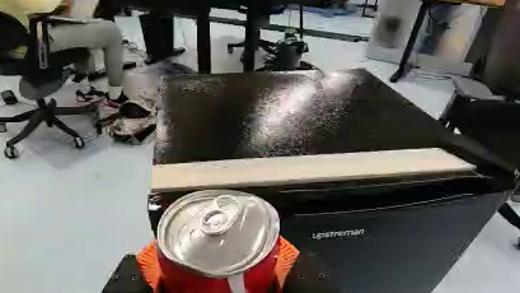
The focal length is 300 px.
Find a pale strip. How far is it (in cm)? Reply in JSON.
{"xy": [309, 170], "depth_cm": 39.5}
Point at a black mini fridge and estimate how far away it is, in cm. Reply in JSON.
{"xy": [398, 255], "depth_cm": 43.5}
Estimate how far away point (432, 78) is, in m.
2.926
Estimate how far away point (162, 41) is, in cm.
334.1
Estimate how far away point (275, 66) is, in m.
2.499
